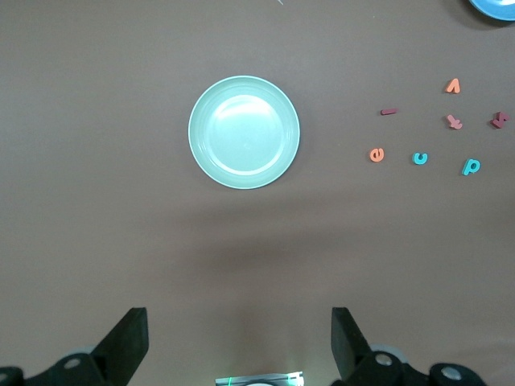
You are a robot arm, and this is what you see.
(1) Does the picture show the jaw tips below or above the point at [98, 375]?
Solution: Above.
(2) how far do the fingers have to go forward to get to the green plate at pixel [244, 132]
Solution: 42.1 centimetres.
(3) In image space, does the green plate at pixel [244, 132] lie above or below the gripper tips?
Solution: Above.
